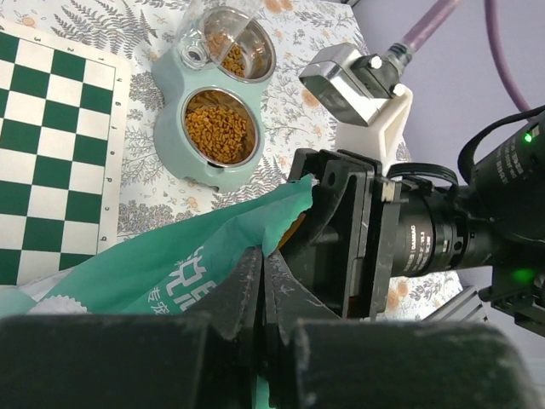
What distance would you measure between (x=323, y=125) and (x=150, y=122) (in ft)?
1.088

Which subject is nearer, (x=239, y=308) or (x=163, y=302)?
(x=239, y=308)

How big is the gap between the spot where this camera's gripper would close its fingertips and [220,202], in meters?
0.392

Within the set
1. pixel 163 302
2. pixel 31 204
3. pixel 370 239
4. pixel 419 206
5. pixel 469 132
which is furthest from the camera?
pixel 469 132

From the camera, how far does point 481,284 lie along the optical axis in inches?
32.15

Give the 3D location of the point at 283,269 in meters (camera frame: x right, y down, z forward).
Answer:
(0.003, 0.021, 0.116)

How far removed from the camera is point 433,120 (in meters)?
0.812

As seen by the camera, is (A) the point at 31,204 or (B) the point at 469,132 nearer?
(A) the point at 31,204

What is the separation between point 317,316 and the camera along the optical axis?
8.1 cm

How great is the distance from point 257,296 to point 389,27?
904 mm

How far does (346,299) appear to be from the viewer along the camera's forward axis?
19.6 centimetres

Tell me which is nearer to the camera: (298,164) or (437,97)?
(298,164)

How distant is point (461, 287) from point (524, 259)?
649 millimetres

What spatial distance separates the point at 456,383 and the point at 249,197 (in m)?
0.535

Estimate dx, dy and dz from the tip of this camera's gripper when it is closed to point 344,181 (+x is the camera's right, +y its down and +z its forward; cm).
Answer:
(3.9, -3.1, 2.7)

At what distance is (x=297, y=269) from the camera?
19.6 centimetres

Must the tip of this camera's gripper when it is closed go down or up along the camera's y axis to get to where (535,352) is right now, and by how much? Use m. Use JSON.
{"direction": "down", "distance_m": 0.286}

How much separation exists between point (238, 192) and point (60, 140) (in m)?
0.244

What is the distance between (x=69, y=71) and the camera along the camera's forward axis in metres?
0.464

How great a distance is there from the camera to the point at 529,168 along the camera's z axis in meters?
0.179

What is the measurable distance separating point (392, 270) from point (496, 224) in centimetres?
6.3

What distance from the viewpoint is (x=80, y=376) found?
30 mm

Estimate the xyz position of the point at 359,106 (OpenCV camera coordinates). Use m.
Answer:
(0.045, -0.051, 0.191)

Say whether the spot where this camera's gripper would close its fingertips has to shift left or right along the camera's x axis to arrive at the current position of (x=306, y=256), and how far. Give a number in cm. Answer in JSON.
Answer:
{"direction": "right", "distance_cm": 2.3}

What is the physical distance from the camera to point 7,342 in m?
0.032

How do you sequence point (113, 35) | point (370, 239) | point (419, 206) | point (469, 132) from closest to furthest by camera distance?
point (370, 239), point (419, 206), point (113, 35), point (469, 132)

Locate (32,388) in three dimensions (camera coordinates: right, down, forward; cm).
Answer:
(-2.0, 1.5, 2.9)
